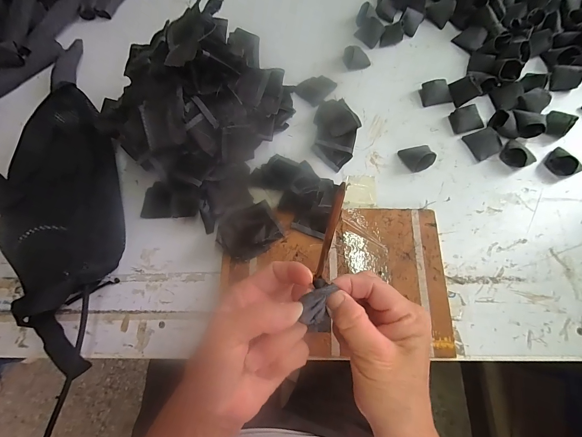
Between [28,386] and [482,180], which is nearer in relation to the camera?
[482,180]

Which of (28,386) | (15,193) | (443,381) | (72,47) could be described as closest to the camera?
(15,193)

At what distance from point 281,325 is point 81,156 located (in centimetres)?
36.0

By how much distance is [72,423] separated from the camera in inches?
39.31

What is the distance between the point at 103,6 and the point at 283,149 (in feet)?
1.455

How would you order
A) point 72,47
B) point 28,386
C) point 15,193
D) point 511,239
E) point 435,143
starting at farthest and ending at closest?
point 28,386 → point 72,47 → point 435,143 → point 511,239 → point 15,193

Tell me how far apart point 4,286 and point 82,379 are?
0.882 meters

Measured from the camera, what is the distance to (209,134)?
359 millimetres

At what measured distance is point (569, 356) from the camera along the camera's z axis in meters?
0.332

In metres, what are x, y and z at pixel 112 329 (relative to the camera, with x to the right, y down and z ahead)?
(-0.217, 0.134, 0.350)

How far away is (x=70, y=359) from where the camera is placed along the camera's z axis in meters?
0.336

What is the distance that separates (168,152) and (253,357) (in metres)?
0.269

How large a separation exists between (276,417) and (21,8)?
754 mm

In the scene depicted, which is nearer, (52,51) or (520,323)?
(520,323)

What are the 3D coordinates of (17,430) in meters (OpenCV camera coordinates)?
(-0.955, 0.737, 1.006)

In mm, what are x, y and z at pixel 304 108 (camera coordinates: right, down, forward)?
(22, -173, 453)

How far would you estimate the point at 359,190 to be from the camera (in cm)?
40.6

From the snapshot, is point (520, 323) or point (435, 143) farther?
point (435, 143)

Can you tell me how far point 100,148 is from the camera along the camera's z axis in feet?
1.255

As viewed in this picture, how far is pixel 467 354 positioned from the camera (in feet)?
1.091

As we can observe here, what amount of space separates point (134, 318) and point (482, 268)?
1.442 ft

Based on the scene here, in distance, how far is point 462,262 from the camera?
1.208ft

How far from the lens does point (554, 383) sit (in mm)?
794
